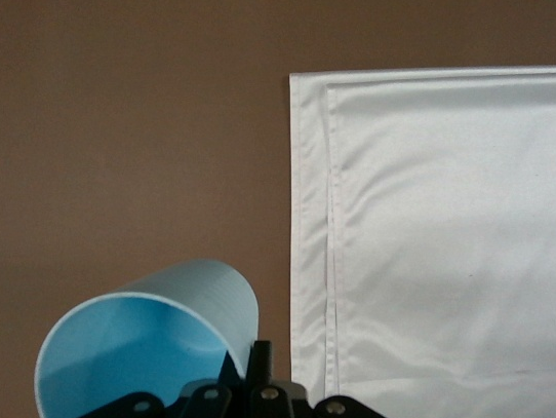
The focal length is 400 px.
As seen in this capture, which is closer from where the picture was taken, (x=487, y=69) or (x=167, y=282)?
(x=167, y=282)

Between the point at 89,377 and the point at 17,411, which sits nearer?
the point at 89,377

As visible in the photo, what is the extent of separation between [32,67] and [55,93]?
0.04m

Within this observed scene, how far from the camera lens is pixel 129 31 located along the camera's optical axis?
48.4 cm

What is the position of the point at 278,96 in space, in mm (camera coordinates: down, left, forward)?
(-134, -1, 480)

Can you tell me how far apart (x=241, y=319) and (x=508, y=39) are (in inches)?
19.26

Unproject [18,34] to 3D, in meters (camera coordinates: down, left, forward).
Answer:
(-0.213, 0.316, 0.487)

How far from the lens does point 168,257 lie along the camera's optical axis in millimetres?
483

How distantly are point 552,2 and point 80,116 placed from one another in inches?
22.63

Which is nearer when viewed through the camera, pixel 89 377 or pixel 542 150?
pixel 89 377

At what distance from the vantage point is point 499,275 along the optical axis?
0.47 m

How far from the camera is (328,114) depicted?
47.5 centimetres

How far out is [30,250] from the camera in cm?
48.6

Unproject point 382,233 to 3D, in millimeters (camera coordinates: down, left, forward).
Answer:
(30, -124, 475)

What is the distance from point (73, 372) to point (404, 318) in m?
0.40

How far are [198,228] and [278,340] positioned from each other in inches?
6.60

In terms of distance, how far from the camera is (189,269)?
18.0 cm

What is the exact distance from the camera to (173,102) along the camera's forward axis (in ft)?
1.58

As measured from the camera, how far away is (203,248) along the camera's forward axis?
0.48 m

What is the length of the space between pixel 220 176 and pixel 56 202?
20.5cm

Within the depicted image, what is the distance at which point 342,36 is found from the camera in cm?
47.8
